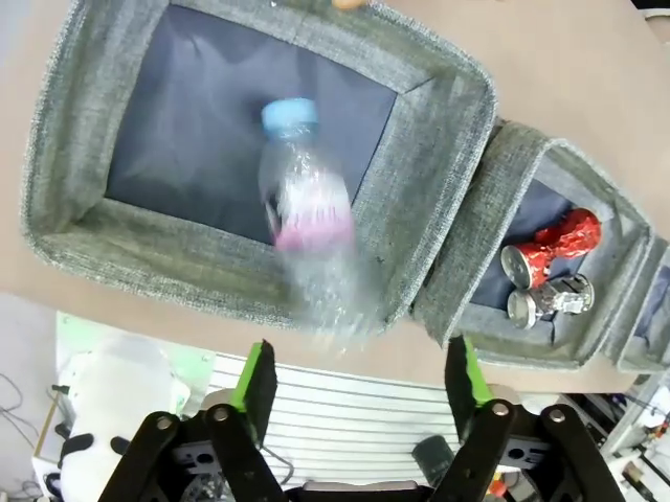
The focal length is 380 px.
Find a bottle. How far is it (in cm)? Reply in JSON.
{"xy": [304, 188], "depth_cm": 25.1}
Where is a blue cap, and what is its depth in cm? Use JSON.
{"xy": [283, 114], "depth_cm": 25.9}
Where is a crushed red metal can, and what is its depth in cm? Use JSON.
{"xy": [576, 235], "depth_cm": 36.0}
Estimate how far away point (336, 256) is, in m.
0.274
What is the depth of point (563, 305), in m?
0.399
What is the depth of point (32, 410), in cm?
124.4
